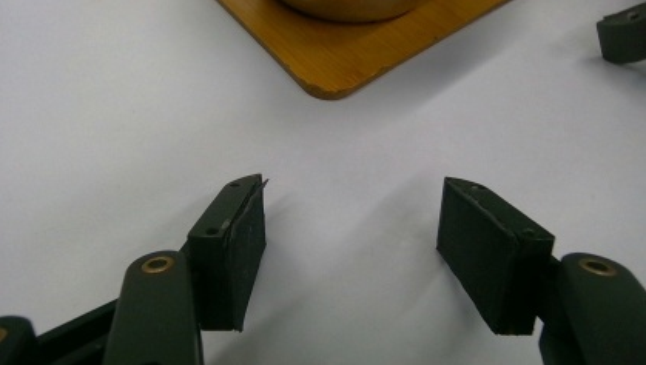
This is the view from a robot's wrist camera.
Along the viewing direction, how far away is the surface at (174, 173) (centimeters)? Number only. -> 11.7
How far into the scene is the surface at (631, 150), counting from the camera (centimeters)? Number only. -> 12.8
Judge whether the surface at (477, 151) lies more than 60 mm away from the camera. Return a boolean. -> True
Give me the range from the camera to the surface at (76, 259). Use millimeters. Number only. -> 102
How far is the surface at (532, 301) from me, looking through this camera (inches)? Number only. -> 2.6
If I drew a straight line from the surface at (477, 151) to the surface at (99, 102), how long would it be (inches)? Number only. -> 5.8
